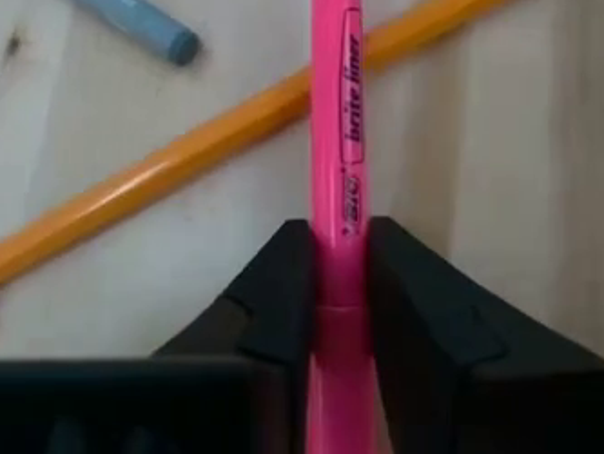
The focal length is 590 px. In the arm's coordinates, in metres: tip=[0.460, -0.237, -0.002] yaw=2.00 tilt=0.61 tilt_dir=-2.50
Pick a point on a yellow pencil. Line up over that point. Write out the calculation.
Yellow pencil: at (196, 155)
Going straight down, the gripper lands at: (344, 250)
Error right in the image ≈ -0.026 m
Error up in the image ≈ 0.017 m
Image right, in the arm's axes = (cos(yaw), sin(yaw)) = (cos(2.00), sin(2.00)) = (-0.416, 0.909)
Image up, in the arm's axes = (-sin(yaw), cos(yaw)) = (-0.909, -0.416)
Move = error right * image right + error up * image up = -0.026 * (-0.416, 0.909) + 0.017 * (-0.909, -0.416) = (-0.005, -0.031) m
Target = tip + move = (0.460, -0.237) + (-0.005, -0.031) = (0.455, -0.268) m
Distance to move = sqrt((-0.005)^2 + (-0.031)^2) = 0.031 m
Lined up to begin with (within 0.02 m)? 0.031 >= 0.02, so no
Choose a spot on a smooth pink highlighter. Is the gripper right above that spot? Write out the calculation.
Smooth pink highlighter: at (338, 88)
Going straight down, the gripper lands at: (344, 250)
Error right in the image ≈ 0.001 m
Error up in the image ≈ 0.025 m
Image right, in the arm's axes = (cos(yaw), sin(yaw)) = (cos(2.00), sin(2.00)) = (-0.416, 0.909)
Image up, in the arm's axes = (-sin(yaw), cos(yaw)) = (-0.909, -0.416)
Move = error right * image right + error up * image up = 0.001 * (-0.416, 0.909) + 0.025 * (-0.909, -0.416) = (-0.023, -0.009) m
Target = tip + move = (0.460, -0.237) + (-0.023, -0.009) = (0.437, -0.246) m
Distance to move = sqrt((-0.023)^2 + (-0.009)^2) = 0.025 m
Lined up (within 0.02 m)? 0.025 >= 0.02, so no
